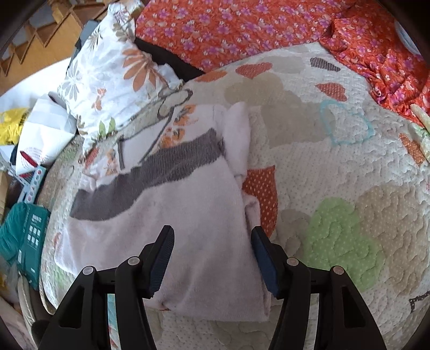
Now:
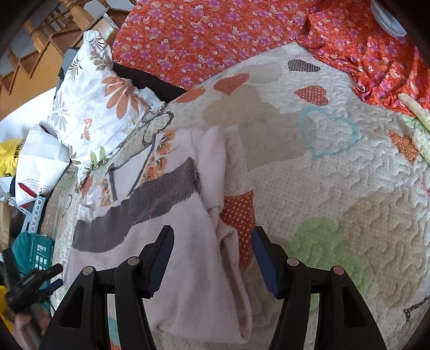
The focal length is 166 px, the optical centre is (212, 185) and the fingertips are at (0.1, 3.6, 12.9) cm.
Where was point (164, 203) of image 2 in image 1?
[184, 167]
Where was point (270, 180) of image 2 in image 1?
[292, 158]
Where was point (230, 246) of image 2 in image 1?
[252, 215]
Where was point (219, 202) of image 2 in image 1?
[243, 171]
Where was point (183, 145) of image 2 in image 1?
[203, 118]
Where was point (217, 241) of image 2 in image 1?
[243, 205]
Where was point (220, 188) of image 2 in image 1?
[245, 158]
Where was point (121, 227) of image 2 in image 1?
[128, 194]
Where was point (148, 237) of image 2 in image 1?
[162, 203]
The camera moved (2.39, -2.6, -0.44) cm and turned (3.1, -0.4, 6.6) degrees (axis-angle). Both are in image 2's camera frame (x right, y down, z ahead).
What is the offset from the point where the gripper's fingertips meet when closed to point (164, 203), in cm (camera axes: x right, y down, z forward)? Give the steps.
Match in image 1: (184, 167)
Lens distortion: small
Corrected for the turn = (184, 167) rotated by (-3.1, 0.4, -6.6) degrees = (184, 179)
Parallax in y = 179 - 203 = -24 px
Pixels from centre = 179 - 185 = -6 px
Depth = (focal length × move down - pixels from centre × move ahead) / parallax = (166 × (-2.6) - (-6) × (-0.44)) / (-24) = (-431.6 - 2.64) / (-24) = -434.24 / (-24) = 18.1 cm
Right of the camera ≈ -5.4 cm
Down from the camera ≈ 2.0 cm
Offset = (right, down, depth) - fingertips = (-5.4, 2.0, 18.1) - (0.1, 3.6, 12.9) = (-5.5, -1.6, 5.2) cm
Between the fingers? no
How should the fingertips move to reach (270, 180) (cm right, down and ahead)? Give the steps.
Match in image 1: (292, 158)
Lens distortion: too large to triangulate
Estimated depth ≈ 17.8 cm
Right of the camera ≈ 6.5 cm
Down from the camera ≈ -0.6 cm
Offset = (right, down, depth) - fingertips = (6.5, -0.6, 17.8) - (0.1, 3.6, 12.9) = (6.4, -4.2, 4.9) cm
Between the fingers? no
